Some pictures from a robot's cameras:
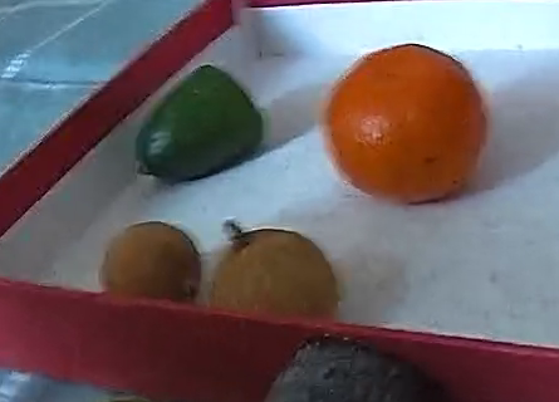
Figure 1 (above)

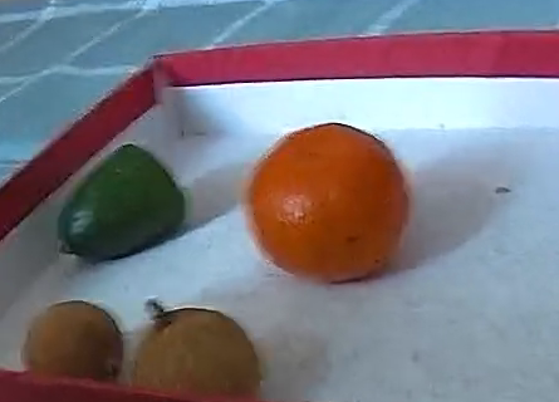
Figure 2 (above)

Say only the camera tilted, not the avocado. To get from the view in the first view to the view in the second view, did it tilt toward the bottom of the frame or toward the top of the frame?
toward the top of the frame

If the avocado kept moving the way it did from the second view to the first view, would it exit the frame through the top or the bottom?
the top

